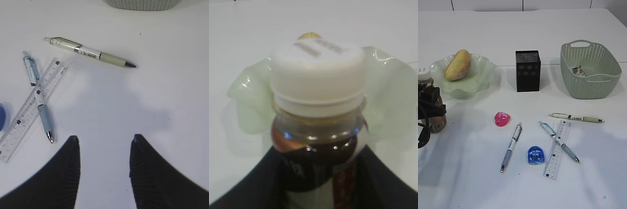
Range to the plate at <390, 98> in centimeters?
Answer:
29.2 centimeters
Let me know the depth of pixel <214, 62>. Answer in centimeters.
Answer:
45.2 centimeters
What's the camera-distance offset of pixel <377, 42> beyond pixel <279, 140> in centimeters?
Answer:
40.6 centimeters
